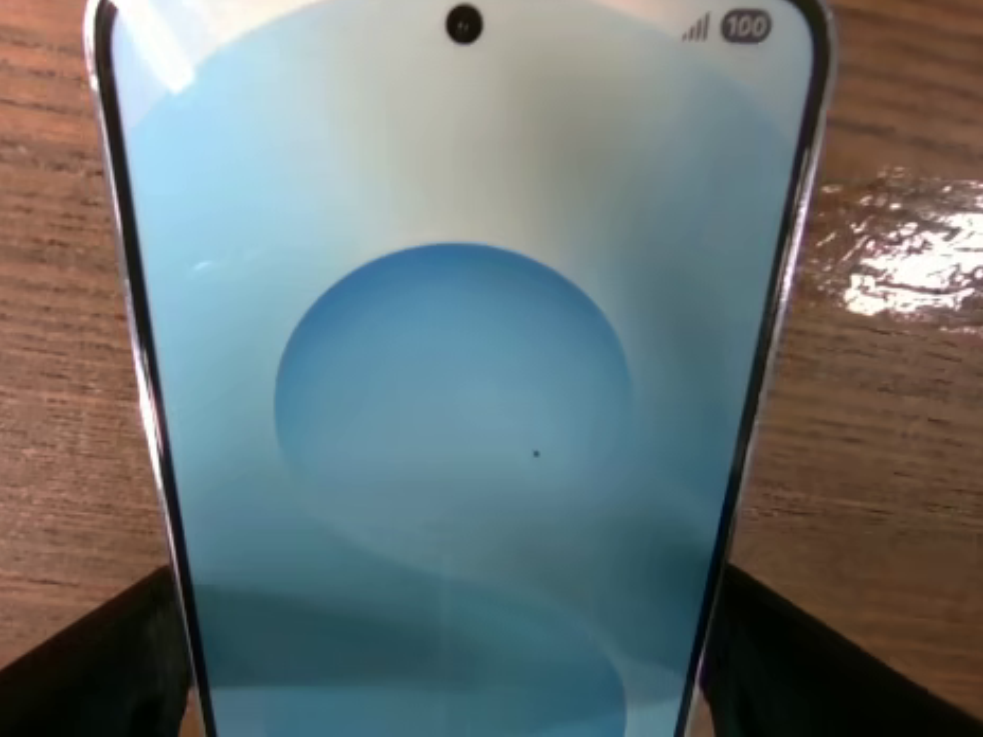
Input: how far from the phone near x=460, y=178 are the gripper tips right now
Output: approx 5.9 cm
